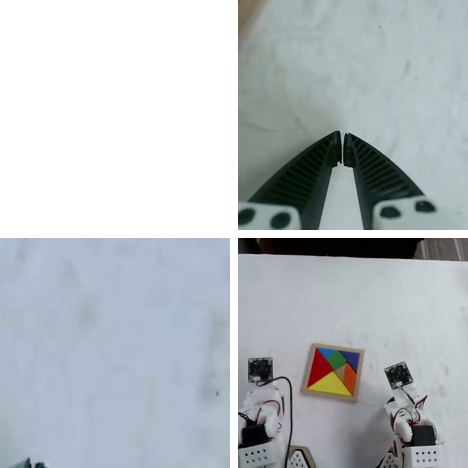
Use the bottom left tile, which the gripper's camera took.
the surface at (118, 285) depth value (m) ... 0.16
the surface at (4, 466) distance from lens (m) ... 0.14
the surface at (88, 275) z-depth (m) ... 0.16
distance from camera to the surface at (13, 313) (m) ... 0.16
